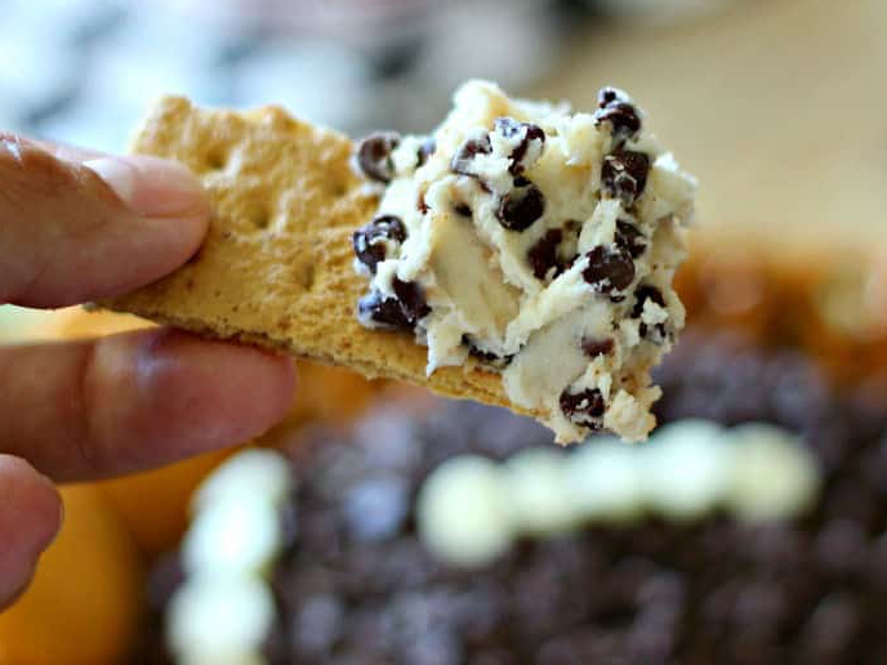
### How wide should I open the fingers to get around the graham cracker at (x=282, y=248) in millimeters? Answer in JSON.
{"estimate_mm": 28}

